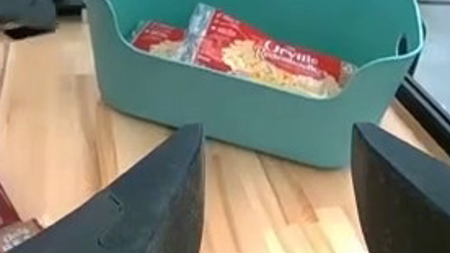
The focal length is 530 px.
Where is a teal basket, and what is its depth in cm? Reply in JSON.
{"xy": [255, 123], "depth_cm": 41.2}
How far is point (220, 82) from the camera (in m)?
0.396
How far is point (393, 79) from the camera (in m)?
0.380
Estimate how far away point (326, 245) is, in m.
0.362
